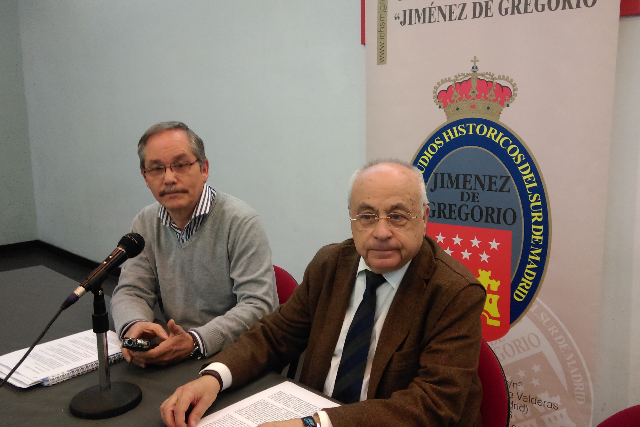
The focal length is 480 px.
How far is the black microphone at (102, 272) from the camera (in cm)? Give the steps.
Edge pixels: (133, 232), (64, 309)
True span parallel to the image plane ≈ 25.4 cm
Span in pixels = √((133 − 64)² + (309 − 232)²) = 103 px
Distance = focal length × true span ÷ span in pixels = 480 × 25.4 ÷ 103 = 118.4 cm
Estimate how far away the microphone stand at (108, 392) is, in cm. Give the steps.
Edge pixels: (100, 288), (73, 415)
True span parallel to the image plane ≈ 32.9 cm
Span in pixels = √((100 − 73)² + (415 − 288)²) = 130 px
Distance = focal length × true span ÷ span in pixels = 480 × 32.9 ÷ 130 = 121.5 cm
